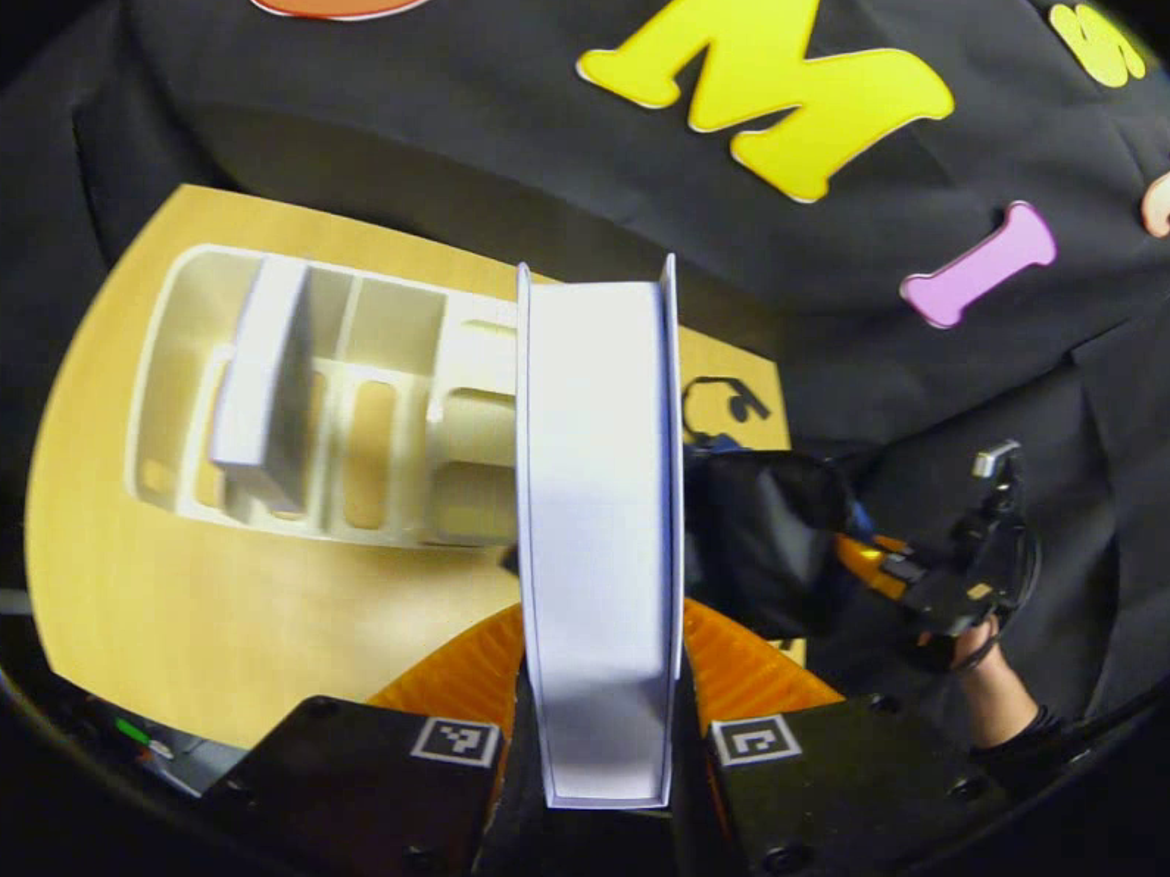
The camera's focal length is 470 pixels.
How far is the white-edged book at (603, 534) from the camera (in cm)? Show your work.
Actual span ~ 3.7 cm
Edges: (518, 536), (681, 533)
Span in pixels = sqrt((681 - 518)**2 + (536 - 533)**2) = 163 px
Distance from the camera = focal length * actual span / span in pixels = 470 * 3.7 / 163 = 10.7 cm
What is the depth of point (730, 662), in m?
0.092
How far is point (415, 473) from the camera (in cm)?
48.7
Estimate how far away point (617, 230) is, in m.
0.572
